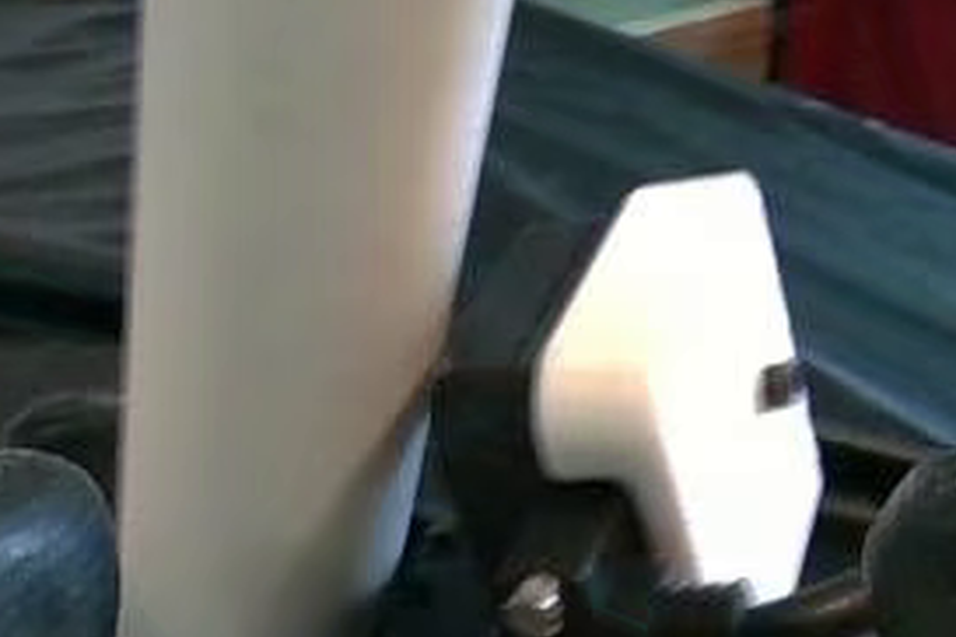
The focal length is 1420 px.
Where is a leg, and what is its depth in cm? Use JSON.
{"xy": [334, 127], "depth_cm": 15.0}
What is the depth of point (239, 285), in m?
0.159
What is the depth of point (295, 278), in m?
0.157
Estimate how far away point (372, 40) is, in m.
0.147
